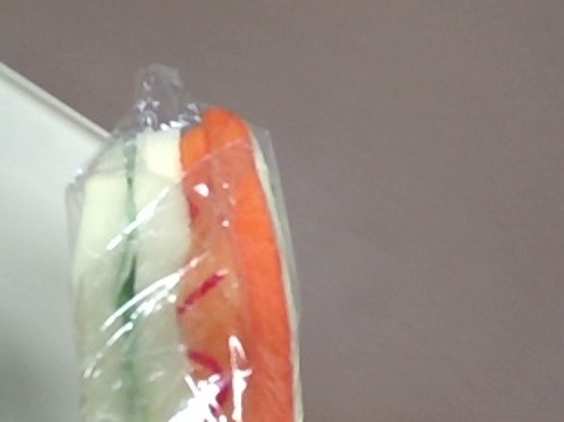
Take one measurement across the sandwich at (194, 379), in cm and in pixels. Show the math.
Actual size ≈ 4.6 cm
Endpoints: (81, 386), (298, 374)
Size in the image = √((298 - 81)² + (386 - 374)²) = 217 px
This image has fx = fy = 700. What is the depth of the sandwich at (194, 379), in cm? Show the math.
Distance from the camera = focal length · actual size / size in the image = 700 · 4.6 / 217 = 14.8 cm
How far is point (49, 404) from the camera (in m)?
0.435
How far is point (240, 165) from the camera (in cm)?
16.3
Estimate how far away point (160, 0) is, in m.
0.447
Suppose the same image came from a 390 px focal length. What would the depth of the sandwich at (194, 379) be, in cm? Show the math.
Distance from the camera = focal length · actual size / size in the image = 390 · 4.6 / 217 = 8.3 cm
